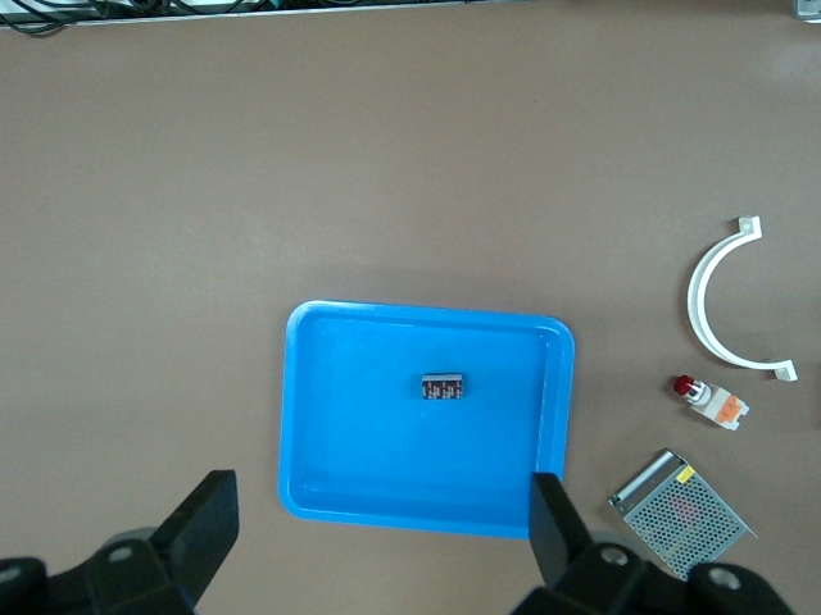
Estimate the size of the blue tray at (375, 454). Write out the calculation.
True span ≈ 33.4 cm
Edge pixels: (282, 408), (566, 429)
Span in pixels = √((566 - 282)² + (429 - 408)²) = 285 px
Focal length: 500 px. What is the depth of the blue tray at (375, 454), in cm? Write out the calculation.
Distance = focal length × true span / span in pixels = 500 × 33.4 / 285 = 58.6 cm
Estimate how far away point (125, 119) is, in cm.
60.0
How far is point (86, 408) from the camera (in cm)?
62.0
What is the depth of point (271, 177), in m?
0.599
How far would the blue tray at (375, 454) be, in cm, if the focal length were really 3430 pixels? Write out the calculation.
Distance = focal length × true span / span in pixels = 3430 × 33.4 / 285 = 402.0 cm
